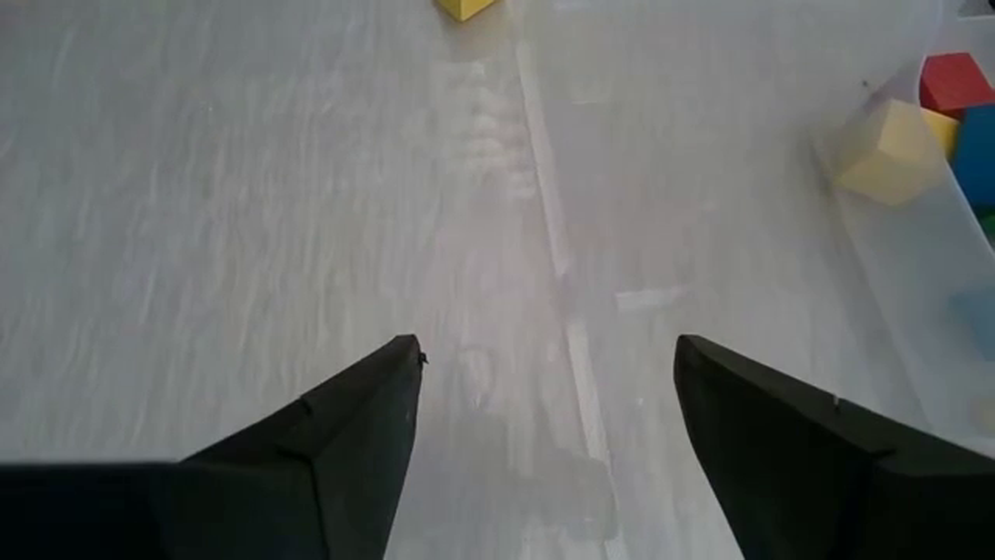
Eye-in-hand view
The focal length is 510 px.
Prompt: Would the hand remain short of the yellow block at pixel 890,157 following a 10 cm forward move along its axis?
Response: yes

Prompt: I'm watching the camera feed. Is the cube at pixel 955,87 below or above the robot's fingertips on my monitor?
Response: The cube at pixel 955,87 appears above the robot's fingertips in the photo.

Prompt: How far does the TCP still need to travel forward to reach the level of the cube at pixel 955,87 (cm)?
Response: Measured along the approach axis, the fingertips are short of the cube at pixel 955,87 by 14.3 cm.

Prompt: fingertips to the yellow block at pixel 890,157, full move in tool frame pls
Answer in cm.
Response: The TCP reaches the yellow block at pixel 890,157 after a tool-frame translation of 15.8 cm to the right, 2.9 cm up and 12.4 cm forward.

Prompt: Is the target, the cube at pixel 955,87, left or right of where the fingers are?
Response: For alignment with the cube at pixel 955,87, the direction of travel is right.

